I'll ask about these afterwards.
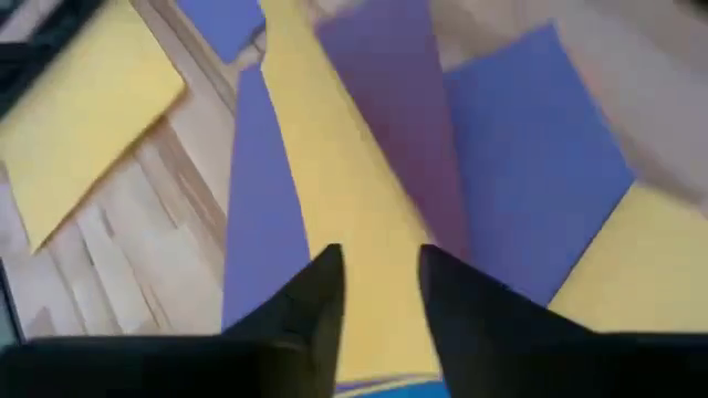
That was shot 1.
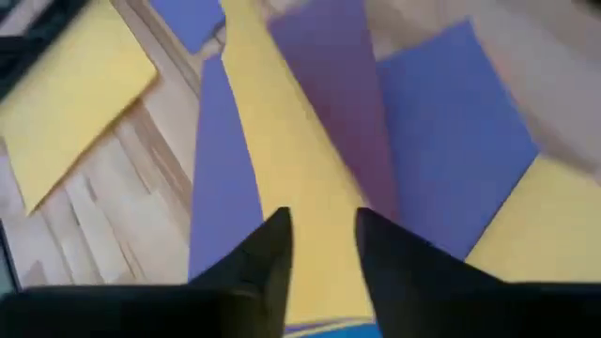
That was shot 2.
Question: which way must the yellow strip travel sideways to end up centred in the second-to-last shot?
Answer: left

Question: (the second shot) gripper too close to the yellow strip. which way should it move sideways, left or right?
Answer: left

